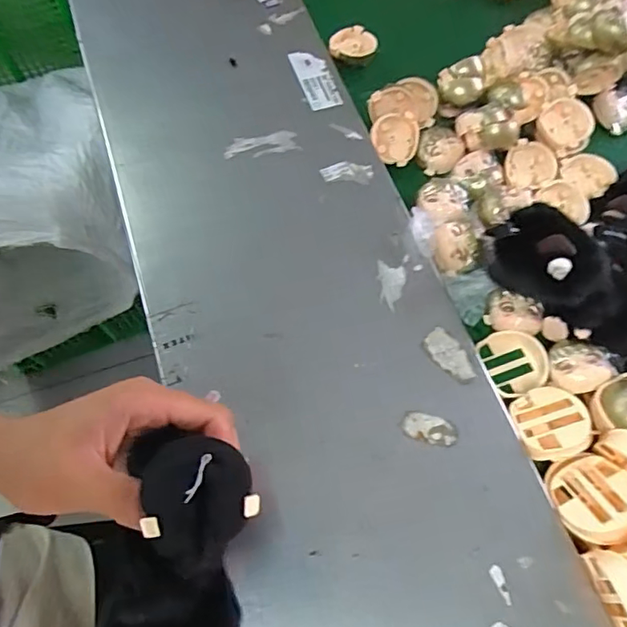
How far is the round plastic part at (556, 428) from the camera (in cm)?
39.9
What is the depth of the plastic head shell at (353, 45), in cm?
56.5
